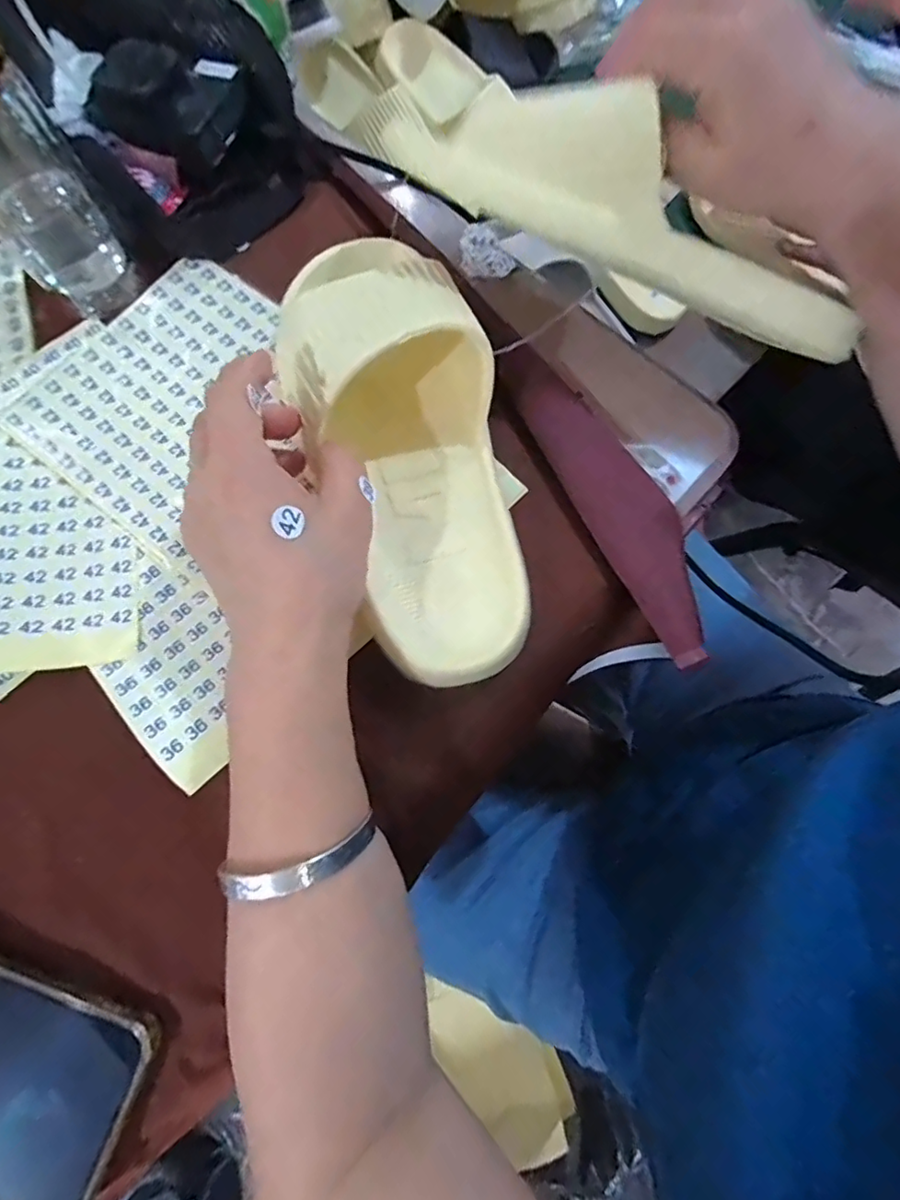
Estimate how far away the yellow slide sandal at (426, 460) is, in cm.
28.6
